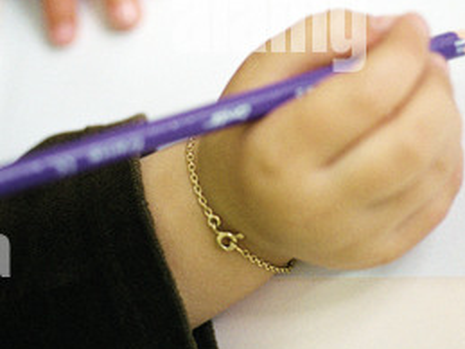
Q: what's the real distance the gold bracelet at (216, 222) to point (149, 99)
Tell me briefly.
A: roughly 54 millimeters
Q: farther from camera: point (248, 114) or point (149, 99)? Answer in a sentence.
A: The farther one is point (149, 99).
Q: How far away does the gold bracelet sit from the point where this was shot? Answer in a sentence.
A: The camera is 257 millimeters from the gold bracelet.
